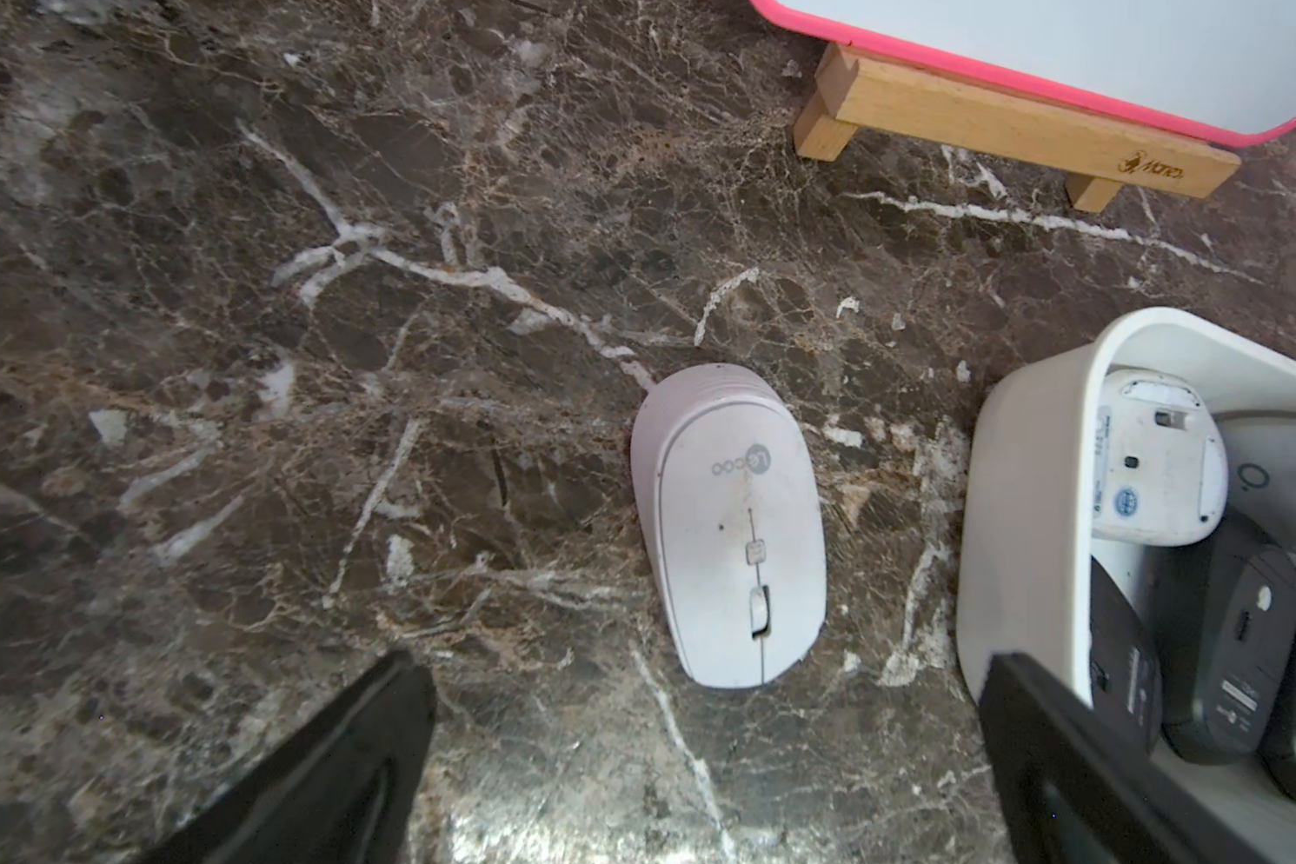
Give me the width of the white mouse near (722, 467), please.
5.8 centimetres
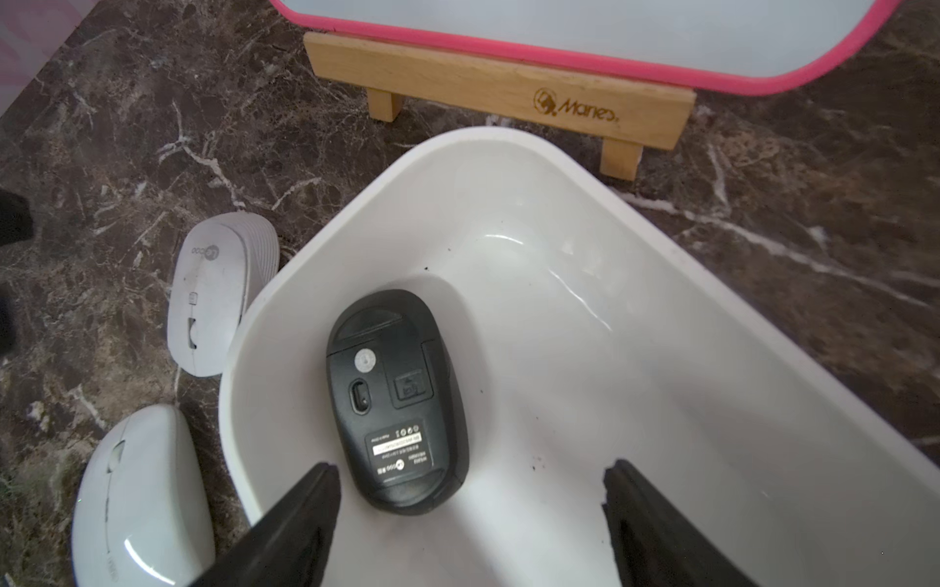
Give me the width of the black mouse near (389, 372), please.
5.8 centimetres
